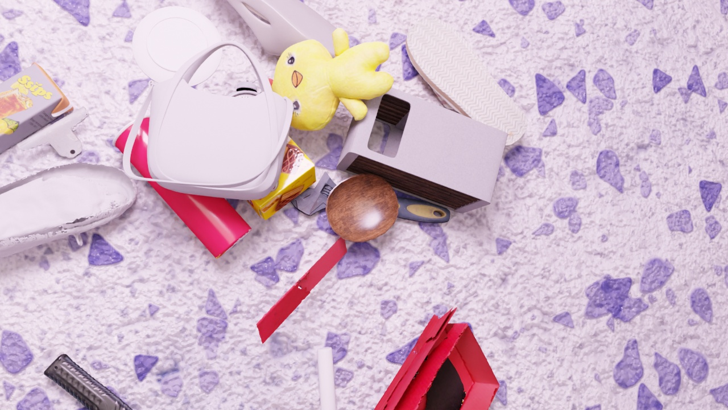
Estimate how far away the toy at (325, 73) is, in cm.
76.4
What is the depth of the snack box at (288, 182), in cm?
78.7
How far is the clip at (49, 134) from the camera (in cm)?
75.5
